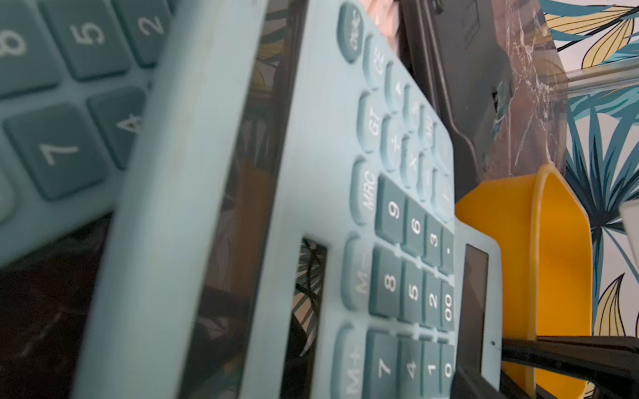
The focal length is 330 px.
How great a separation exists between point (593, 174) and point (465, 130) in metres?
0.646

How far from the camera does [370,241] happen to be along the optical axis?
0.097 meters

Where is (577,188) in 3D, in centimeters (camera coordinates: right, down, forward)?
(50.4, -2.1, 66.4)

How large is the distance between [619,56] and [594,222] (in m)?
0.292

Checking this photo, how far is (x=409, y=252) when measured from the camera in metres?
0.114

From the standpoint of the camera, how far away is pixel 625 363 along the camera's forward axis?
158mm

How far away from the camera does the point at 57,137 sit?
7.5 cm

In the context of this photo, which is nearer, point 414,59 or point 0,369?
point 0,369

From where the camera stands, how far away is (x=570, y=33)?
0.588m

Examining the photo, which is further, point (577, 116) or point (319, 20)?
point (577, 116)

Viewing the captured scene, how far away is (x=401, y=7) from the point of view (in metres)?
0.156

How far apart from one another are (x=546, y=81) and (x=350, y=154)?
0.567 m

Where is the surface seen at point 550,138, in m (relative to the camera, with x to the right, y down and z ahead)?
(0.366, -0.091, 0.536)

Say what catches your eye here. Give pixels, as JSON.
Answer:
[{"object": "yellow storage box", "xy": [560, 268]}, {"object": "light blue calculator", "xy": [302, 206]}]

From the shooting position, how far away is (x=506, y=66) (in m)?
0.242

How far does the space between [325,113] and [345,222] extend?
1.07 inches

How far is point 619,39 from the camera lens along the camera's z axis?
1.920 ft
